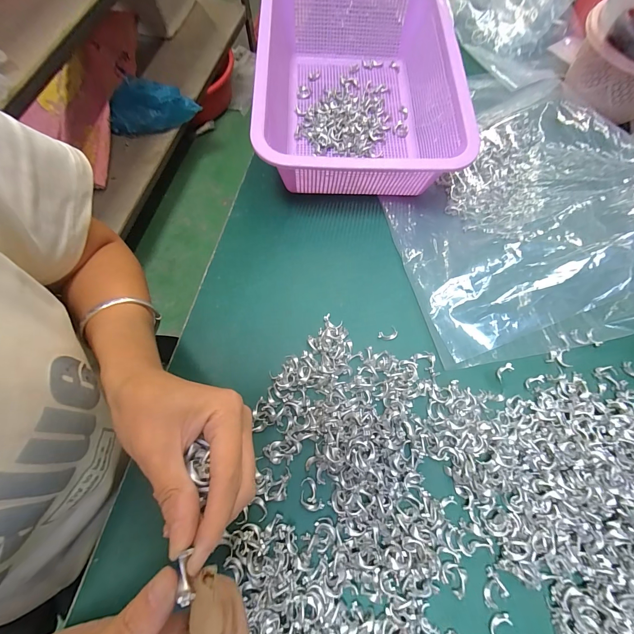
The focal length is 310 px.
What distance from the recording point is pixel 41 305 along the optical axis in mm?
210

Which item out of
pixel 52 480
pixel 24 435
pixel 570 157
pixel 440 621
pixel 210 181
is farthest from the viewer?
pixel 210 181

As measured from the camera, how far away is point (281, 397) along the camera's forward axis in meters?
0.292

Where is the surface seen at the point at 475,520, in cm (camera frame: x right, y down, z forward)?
(13.2, 16.9, 26.4)

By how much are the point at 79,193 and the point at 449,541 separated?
0.416 m

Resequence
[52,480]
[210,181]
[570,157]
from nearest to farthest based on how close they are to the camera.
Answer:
[52,480]
[570,157]
[210,181]

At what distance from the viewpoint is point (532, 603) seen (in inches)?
9.75

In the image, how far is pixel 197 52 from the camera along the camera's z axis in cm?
109.4

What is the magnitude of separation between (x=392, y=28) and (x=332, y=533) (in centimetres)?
58.7

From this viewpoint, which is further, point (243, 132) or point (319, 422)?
point (243, 132)

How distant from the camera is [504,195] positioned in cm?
36.0

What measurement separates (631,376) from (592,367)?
1.43 inches

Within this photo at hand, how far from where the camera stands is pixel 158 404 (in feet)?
0.583

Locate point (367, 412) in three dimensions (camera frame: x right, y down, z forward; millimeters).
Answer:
(46, 87, 289)

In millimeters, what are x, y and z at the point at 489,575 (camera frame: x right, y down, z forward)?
(138, 206, 253)

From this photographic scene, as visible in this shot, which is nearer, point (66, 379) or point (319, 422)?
point (66, 379)

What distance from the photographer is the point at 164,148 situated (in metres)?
1.023

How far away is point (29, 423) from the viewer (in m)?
0.183

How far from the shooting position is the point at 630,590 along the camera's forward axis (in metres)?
0.238

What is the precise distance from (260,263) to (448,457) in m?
0.263

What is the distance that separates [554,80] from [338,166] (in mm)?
372

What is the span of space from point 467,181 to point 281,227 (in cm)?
22.6
